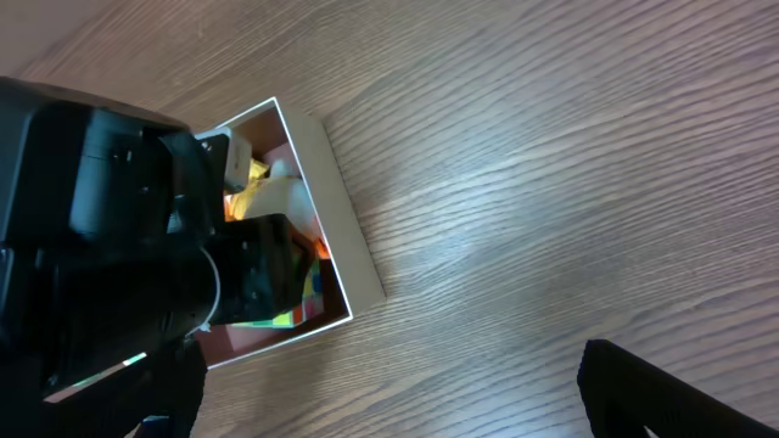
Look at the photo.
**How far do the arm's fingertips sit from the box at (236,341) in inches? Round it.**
15

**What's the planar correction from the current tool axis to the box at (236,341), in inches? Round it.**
7 to the left; 9 down

